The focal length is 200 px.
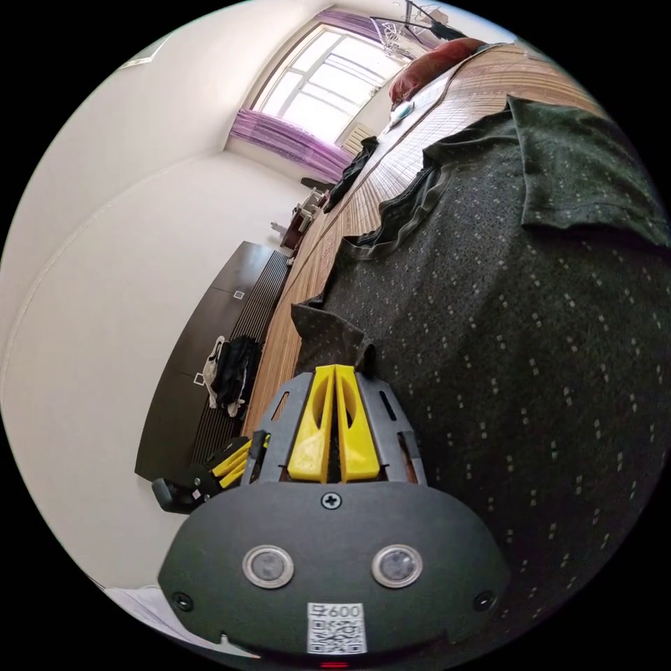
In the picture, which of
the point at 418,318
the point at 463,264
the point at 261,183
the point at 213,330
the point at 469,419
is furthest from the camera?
the point at 261,183

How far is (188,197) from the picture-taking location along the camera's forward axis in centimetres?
170.5

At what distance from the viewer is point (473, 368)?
0.099 metres

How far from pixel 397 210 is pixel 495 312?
217 mm

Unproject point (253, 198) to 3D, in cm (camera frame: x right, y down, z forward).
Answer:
(-121.8, -213.5, 229.0)

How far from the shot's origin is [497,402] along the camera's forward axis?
80 mm

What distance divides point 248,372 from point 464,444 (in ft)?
3.437

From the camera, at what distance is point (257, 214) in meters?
2.204

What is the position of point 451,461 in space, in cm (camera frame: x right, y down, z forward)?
(6.7, 6.8, 8.8)

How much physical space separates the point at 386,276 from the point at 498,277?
0.448ft

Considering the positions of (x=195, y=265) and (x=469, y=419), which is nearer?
(x=469, y=419)

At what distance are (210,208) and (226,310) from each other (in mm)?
1601

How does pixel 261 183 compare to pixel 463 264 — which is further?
pixel 261 183

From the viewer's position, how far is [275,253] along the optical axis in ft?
6.728

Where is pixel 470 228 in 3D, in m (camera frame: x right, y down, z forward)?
(0.108, -0.092, 0.119)

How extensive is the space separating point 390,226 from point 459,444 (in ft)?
0.885

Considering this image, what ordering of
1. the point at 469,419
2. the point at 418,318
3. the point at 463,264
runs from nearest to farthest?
the point at 469,419, the point at 463,264, the point at 418,318

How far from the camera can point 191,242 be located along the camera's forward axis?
1.584 metres

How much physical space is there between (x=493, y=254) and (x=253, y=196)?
10.988 ft

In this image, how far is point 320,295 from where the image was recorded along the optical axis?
396 mm

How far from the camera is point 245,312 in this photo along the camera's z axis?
1612 mm

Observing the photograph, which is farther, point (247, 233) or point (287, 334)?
point (247, 233)

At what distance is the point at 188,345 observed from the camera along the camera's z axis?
1276 mm
